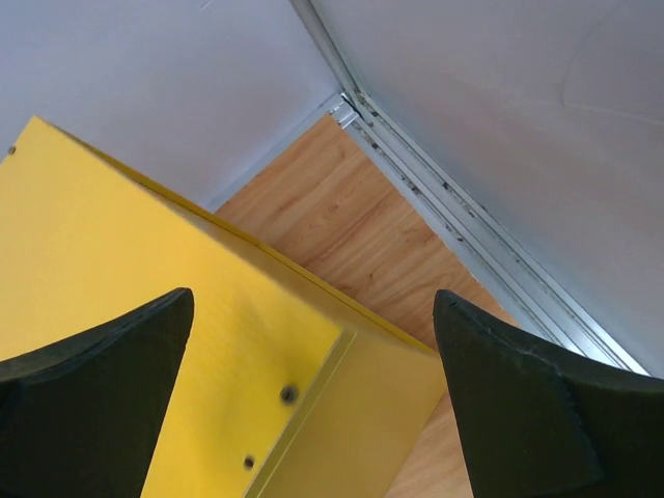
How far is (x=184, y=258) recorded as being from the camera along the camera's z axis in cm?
21.2

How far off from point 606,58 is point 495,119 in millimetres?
142

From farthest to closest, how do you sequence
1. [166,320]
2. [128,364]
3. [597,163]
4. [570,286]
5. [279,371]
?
[570,286] → [597,163] → [279,371] → [166,320] → [128,364]

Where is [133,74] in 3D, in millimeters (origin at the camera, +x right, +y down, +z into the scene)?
(-245, -216, 501)

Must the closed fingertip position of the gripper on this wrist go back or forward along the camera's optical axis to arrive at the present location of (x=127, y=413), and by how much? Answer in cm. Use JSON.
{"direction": "back", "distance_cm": 4.7}

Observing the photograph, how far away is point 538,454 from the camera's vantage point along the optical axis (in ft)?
0.250

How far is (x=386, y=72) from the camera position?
1.571 ft

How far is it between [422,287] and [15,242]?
1.357ft

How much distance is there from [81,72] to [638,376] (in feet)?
1.887

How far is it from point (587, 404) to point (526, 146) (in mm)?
277

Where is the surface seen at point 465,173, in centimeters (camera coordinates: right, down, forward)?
(16.7, -8.9, 49.3)

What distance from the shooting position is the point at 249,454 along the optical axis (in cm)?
16.9

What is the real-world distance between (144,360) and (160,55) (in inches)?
19.72

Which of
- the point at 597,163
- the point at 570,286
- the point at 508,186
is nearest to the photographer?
the point at 597,163

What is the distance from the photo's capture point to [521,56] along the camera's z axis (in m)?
0.224

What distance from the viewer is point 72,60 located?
456 mm

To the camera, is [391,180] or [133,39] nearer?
[133,39]

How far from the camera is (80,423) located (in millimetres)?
83

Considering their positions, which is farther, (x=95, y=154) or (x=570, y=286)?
(x=570, y=286)

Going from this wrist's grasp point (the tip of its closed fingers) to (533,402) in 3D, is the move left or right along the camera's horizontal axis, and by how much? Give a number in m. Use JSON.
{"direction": "right", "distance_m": 0.046}

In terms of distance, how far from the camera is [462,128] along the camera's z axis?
0.390 m

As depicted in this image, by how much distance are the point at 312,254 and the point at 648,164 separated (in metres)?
0.438

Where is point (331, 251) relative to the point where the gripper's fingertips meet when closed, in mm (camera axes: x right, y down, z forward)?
(10, -12, 430)

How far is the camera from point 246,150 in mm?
683

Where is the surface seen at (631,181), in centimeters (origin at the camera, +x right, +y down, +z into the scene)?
(16.5, -3.6, 21.8)

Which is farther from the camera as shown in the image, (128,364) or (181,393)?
(181,393)

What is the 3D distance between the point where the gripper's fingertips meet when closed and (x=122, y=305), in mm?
133
